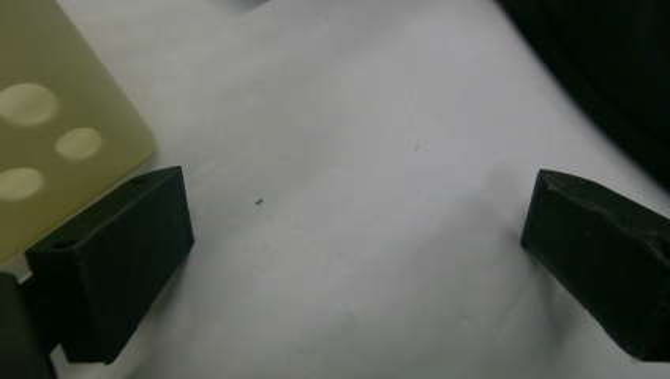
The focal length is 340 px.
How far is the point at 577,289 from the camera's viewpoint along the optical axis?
0.070m

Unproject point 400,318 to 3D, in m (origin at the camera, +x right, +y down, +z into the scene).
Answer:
(0.017, 0.033, 0.086)

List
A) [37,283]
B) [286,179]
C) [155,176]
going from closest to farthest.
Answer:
[37,283]
[155,176]
[286,179]

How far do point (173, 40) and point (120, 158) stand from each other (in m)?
0.055

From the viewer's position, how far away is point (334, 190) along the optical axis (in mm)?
100

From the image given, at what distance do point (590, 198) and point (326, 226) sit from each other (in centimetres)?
6.1

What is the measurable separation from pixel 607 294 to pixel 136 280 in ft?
0.289

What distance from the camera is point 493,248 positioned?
9.4cm

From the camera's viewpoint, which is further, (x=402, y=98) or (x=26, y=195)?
(x=402, y=98)

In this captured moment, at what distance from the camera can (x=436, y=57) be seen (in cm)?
12.3

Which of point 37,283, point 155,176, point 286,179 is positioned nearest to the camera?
point 37,283

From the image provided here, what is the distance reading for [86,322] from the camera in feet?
0.177

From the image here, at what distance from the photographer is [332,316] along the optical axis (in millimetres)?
86

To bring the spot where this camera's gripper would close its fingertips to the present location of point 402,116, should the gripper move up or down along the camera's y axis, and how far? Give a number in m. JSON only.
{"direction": "up", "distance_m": 0.030}

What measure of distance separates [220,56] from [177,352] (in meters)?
0.094

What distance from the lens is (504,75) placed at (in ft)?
0.396

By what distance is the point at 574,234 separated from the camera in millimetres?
70

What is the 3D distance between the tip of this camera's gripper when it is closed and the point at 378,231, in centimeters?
1.8

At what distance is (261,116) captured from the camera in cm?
11.0

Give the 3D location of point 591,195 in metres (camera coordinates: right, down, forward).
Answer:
(0.054, 0.001, 0.071)

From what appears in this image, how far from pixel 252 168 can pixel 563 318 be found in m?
0.093

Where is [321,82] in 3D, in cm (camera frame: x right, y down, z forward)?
(-0.4, -3.6, 11.6)

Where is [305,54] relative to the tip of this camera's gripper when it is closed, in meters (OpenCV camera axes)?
(-0.021, -0.054, 0.009)

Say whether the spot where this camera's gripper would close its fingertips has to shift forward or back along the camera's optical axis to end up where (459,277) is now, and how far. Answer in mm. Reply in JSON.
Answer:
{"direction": "back", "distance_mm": 22}

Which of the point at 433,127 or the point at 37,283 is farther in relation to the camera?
the point at 433,127

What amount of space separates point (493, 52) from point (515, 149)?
0.041m
